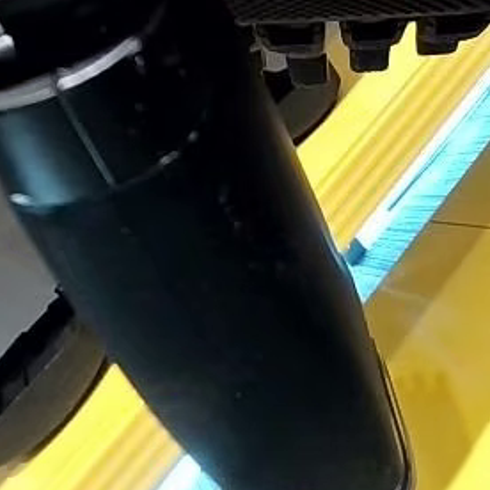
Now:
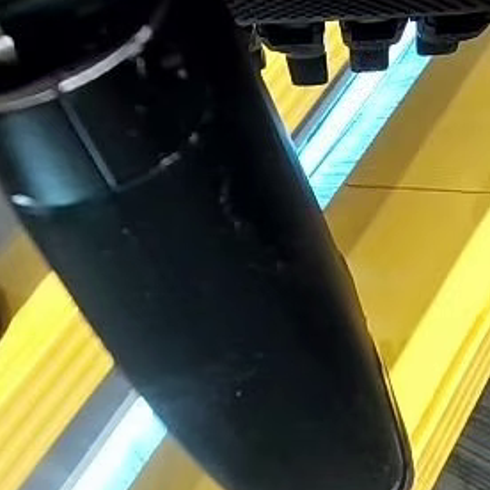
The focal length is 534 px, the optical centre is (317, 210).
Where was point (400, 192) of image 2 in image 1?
out of view
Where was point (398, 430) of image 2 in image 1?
on the gripper
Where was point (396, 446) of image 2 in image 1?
on the gripper
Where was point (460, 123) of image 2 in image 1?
out of view
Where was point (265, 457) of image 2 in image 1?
on the gripper
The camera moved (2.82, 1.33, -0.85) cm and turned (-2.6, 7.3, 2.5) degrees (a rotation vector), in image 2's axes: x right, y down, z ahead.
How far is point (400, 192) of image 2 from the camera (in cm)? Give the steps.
Same point in image 1: out of view, so can't triangulate
Depth ≈ 71.1 cm
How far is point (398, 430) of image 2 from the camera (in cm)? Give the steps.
Same point in image 1: it moves with the camera, so can't triangulate
Depth ≈ 8.9 cm
